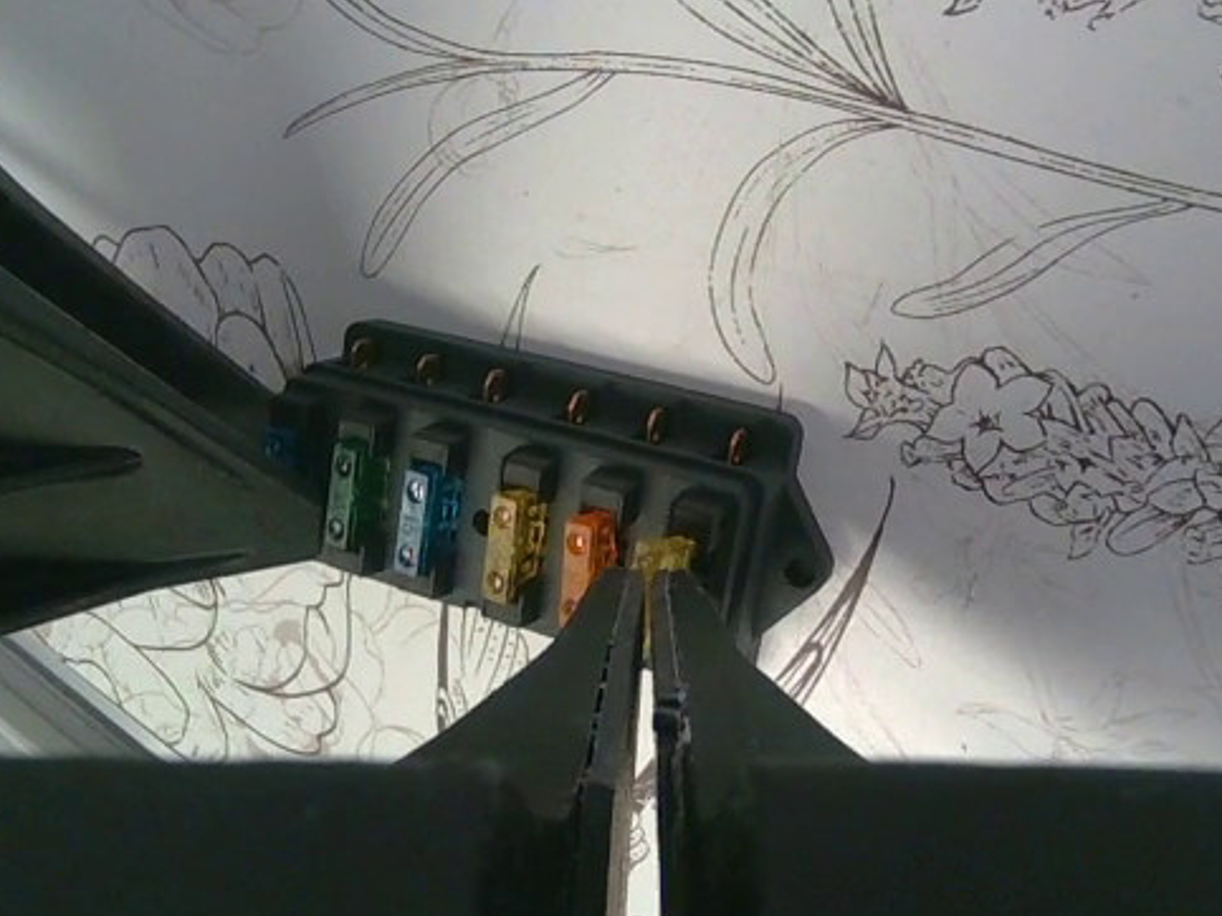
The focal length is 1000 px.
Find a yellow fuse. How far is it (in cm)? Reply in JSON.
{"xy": [517, 517], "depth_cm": 16.7}
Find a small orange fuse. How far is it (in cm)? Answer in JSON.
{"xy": [590, 530], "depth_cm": 16.0}
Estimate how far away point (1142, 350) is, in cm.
15.9
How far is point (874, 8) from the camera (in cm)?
16.3
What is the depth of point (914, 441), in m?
0.174
